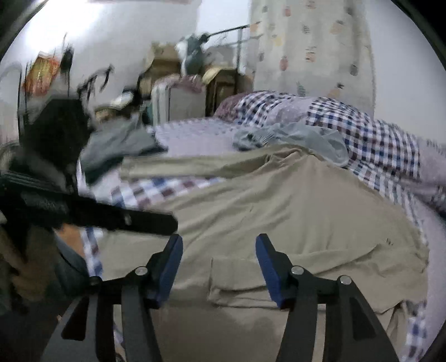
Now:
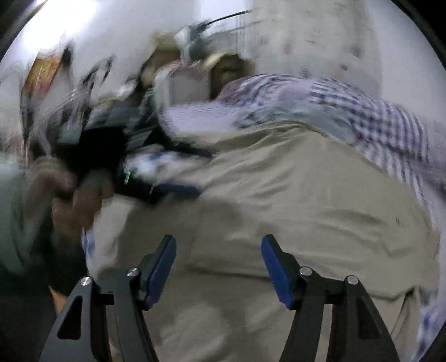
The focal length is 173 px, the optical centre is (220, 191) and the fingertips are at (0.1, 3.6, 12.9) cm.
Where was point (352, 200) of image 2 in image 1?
[346, 224]
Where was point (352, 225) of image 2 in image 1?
[345, 247]
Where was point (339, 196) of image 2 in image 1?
[334, 221]
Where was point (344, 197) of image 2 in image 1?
[338, 221]
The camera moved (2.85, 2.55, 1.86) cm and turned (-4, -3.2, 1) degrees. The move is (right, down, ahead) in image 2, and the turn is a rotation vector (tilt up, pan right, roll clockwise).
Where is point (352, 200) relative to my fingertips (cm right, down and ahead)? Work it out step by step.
Same point in image 1: (346, 224)
Lens distortion: too large to triangulate
Depth ≈ 24.2 cm
Right of the camera ≈ 23.6 cm
Down from the camera ≈ 1.7 cm
From the fingertips = (right, down, depth) − fingertips = (23.6, 1.7, 24.2) − (0.1, 3.6, 12.9) = (23.5, -1.9, 11.3) cm
Between the fingers? no
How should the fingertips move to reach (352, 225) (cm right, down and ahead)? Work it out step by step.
Same point in image 1: (345, 247)
Lens distortion: too large to triangulate
Depth ≈ 20.0 cm
Right of the camera ≈ 19.8 cm
Down from the camera ≈ 5.1 cm
From the fingertips = (right, down, depth) − fingertips = (19.8, 5.1, 20.0) − (0.1, 3.6, 12.9) = (19.7, 1.5, 7.1) cm
Between the fingers? no
